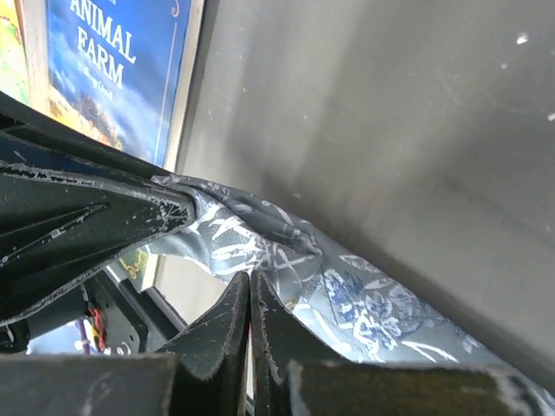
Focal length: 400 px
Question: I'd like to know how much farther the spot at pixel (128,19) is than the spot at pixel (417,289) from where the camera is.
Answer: 5.5 centimetres

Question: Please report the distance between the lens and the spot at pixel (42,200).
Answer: 12.3 centimetres

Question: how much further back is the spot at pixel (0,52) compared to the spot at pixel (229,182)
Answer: 10.3 centimetres

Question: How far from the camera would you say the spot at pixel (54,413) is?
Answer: 2.9 centimetres

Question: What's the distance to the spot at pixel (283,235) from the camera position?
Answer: 15.6 centimetres

